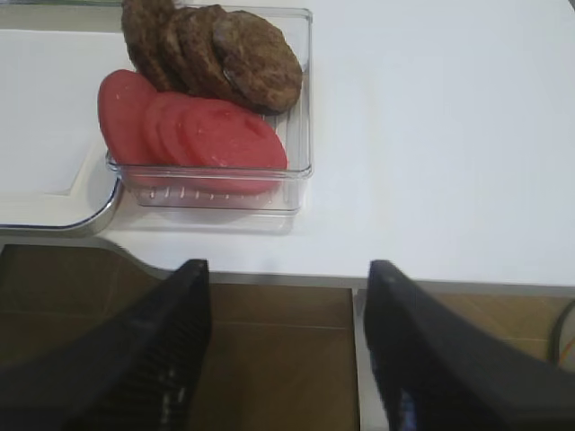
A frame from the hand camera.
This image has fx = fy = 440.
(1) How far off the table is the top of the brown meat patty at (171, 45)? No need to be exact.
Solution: Approximately 0.07 m.
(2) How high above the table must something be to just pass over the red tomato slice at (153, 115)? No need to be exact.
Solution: Approximately 0.05 m.
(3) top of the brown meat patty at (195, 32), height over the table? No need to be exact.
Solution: Approximately 0.07 m.
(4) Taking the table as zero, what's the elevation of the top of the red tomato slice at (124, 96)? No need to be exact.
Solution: Approximately 0.07 m.
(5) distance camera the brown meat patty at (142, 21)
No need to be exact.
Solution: Approximately 0.32 m.
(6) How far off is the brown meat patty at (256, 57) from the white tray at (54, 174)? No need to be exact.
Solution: Approximately 0.18 m.
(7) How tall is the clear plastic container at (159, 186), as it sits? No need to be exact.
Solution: Approximately 0.05 m.
